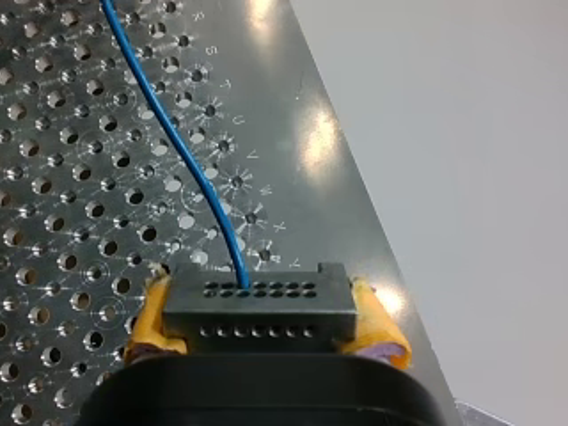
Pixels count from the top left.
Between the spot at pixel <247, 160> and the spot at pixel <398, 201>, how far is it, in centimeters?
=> About 8.3 cm, straight-line.
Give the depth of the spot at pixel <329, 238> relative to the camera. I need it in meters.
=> Depth: 0.270 m.
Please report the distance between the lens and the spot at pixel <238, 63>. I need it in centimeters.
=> It's 28.2 cm away.
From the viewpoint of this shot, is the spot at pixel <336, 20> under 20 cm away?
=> No
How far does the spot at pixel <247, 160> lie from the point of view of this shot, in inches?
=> It's about 10.7 in away.
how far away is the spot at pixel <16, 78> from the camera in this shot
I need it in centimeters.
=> 26.4 cm.
